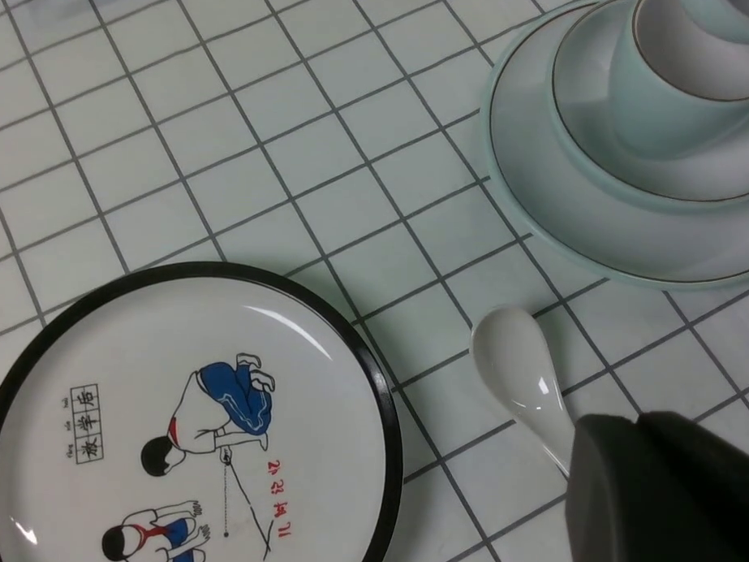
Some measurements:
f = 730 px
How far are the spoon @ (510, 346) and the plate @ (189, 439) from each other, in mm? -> 158 millimetres
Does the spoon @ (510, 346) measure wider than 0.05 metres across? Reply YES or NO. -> NO
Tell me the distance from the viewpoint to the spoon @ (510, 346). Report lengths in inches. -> 13.8 inches
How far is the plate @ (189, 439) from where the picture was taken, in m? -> 0.343 metres
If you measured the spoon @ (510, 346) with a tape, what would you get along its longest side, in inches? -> 2.8 inches
